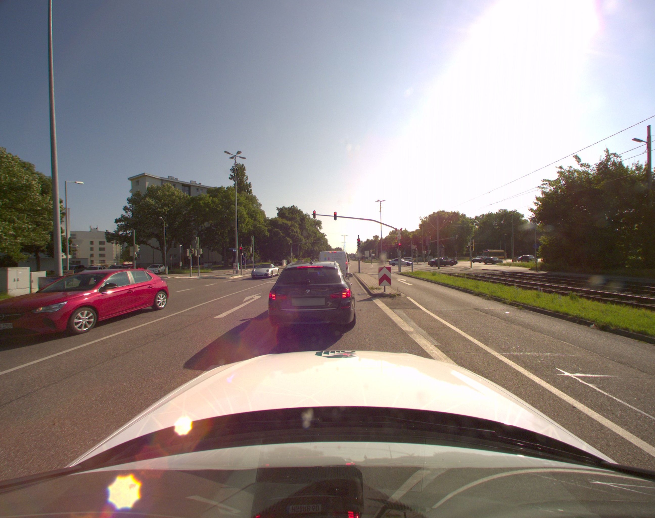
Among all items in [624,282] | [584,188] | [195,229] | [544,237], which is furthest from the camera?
[195,229]

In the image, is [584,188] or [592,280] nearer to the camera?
[592,280]

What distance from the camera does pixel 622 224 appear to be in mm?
20277

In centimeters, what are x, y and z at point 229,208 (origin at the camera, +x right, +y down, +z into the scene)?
(-2008, -944, 4784)

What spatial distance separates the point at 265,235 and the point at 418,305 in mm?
49243

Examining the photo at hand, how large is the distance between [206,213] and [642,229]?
58.1m

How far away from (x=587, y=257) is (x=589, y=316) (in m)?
25.1

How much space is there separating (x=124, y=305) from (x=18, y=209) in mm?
22921

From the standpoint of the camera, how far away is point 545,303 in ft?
24.1

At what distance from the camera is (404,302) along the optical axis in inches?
325

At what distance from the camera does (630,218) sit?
19.1m

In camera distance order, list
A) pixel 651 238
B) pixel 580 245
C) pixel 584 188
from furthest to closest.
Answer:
pixel 580 245, pixel 584 188, pixel 651 238

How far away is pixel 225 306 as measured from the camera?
8.46 meters

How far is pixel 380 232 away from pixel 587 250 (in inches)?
1376

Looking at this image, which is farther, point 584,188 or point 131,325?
point 584,188

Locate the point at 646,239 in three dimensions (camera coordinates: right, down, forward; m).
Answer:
(23.63, -1.30, 18.41)

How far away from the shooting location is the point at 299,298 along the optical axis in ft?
15.7

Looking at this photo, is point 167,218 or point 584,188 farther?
point 167,218

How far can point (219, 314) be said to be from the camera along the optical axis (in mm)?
7215

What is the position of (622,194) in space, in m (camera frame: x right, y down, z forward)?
(22.32, -4.78, 18.85)

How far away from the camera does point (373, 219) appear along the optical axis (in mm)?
27043

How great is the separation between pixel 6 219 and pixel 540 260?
4924cm

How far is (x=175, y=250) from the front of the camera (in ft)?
214
